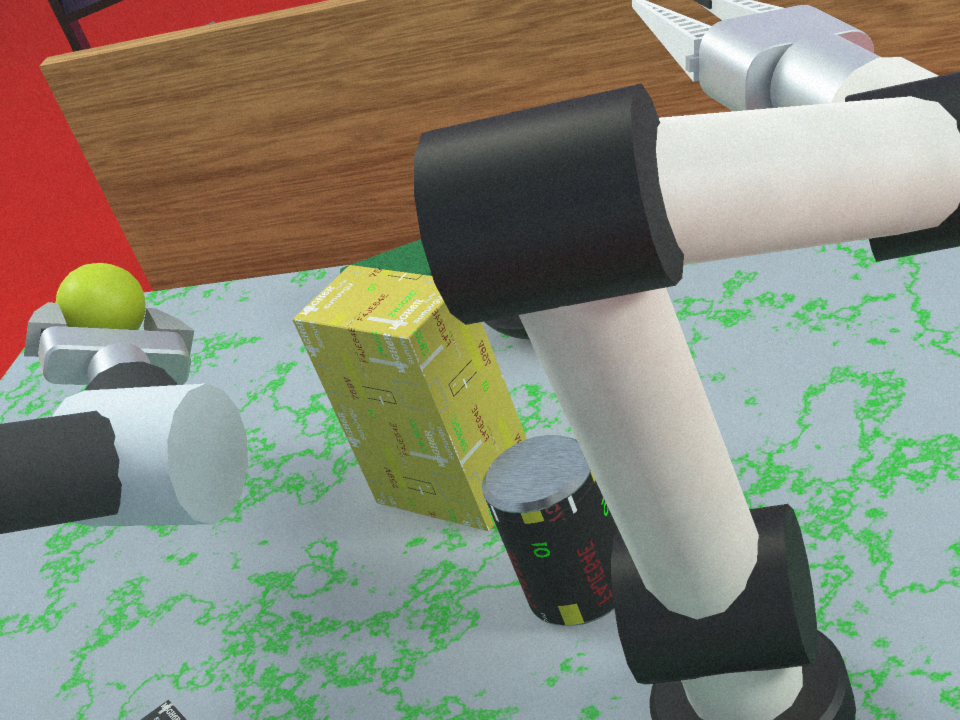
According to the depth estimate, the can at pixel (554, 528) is 42.9 inches from the camera.
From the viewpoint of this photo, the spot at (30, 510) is 44.7 inches away.
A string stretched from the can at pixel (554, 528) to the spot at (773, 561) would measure 8.0 inches.
